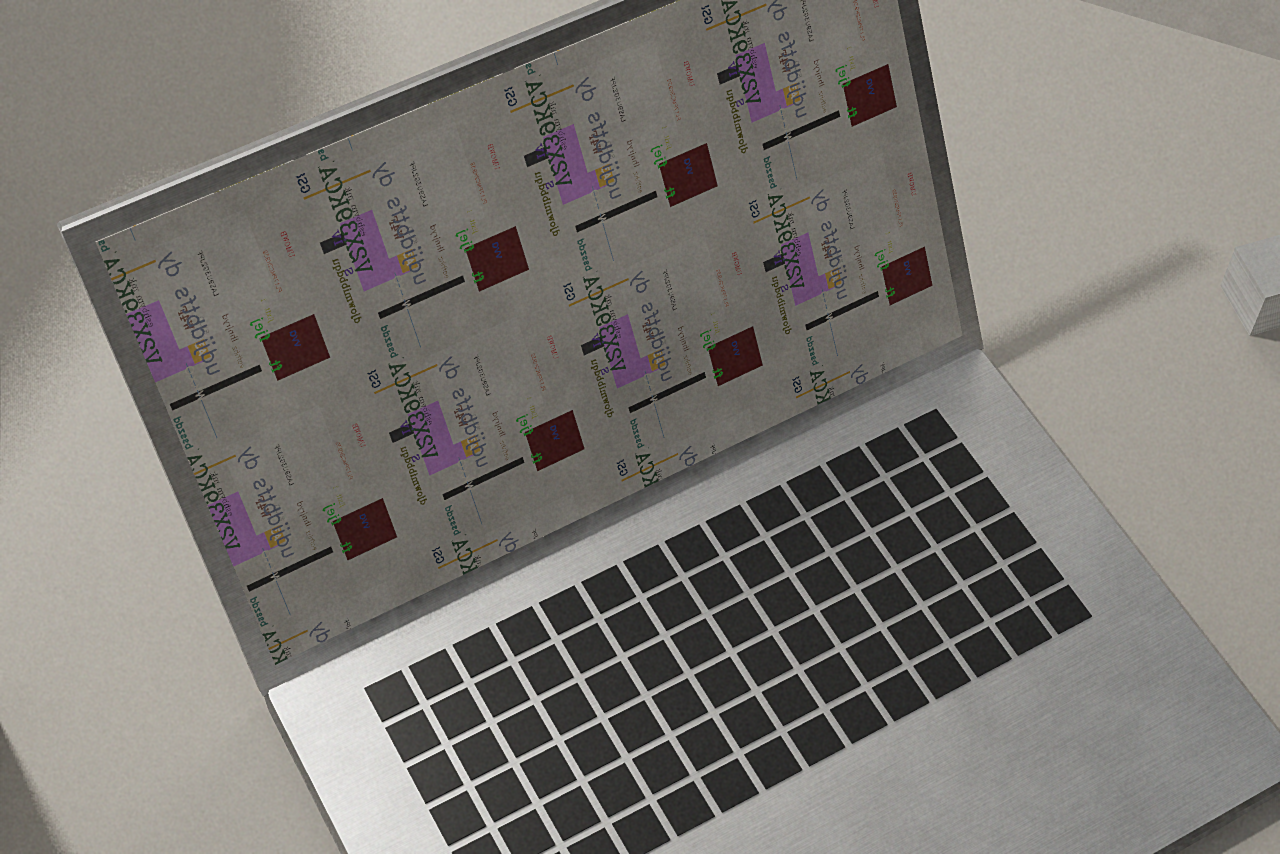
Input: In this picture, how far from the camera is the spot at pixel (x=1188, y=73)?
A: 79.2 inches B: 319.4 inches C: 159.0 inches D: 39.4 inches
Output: D
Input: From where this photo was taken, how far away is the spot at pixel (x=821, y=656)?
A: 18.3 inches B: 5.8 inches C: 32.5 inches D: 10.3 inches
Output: C
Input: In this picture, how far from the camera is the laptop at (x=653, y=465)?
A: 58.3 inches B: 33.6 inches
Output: B
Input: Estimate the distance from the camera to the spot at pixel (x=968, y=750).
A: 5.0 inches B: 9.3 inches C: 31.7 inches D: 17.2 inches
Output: C
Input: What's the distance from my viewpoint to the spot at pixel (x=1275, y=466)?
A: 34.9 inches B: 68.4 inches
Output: A
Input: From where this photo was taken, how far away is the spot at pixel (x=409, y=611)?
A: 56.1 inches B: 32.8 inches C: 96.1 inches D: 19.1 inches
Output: B
